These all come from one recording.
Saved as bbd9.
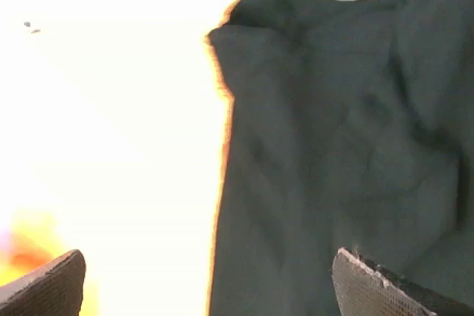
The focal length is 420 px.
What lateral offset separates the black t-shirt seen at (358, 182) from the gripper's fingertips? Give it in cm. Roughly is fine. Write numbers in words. Right: eleven centimetres
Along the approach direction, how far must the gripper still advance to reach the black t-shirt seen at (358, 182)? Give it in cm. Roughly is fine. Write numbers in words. Fourteen centimetres
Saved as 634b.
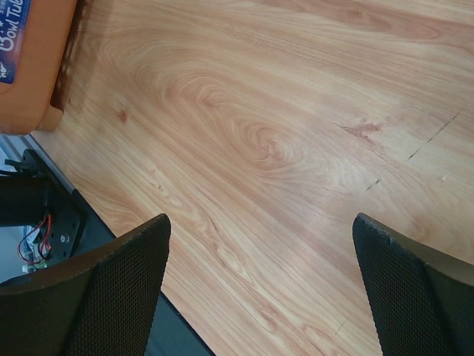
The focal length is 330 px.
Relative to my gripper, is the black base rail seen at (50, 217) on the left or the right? Left
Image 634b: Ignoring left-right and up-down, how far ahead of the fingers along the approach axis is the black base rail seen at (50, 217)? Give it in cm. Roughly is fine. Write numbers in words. Fifteen centimetres
